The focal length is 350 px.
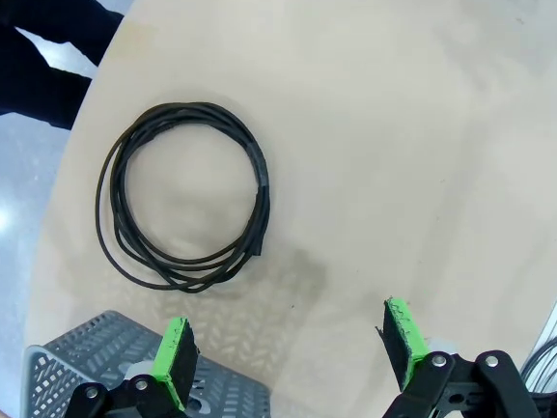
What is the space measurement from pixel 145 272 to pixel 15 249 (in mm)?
1307

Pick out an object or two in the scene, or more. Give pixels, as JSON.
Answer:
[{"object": "cable", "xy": [184, 196]}]

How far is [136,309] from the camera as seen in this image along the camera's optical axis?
334 millimetres

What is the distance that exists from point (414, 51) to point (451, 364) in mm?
314

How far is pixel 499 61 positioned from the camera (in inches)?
12.08

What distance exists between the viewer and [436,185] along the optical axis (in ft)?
1.05

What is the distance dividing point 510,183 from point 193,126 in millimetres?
334

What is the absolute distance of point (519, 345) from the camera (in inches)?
13.18

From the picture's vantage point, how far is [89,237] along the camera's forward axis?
32.8 cm

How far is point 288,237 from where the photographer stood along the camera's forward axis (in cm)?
32.6

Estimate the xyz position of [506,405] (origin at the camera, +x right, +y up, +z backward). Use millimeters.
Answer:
(58, -51, -66)

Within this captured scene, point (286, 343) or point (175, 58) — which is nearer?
point (175, 58)

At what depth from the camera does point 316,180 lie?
0.32 m

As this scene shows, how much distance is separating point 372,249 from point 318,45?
0.20m

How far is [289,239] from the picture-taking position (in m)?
0.33

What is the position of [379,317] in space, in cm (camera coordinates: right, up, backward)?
(10.2, -10.9, -33.1)

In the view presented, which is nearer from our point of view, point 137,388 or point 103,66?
point 137,388

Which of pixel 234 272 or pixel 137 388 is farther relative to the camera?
pixel 234 272
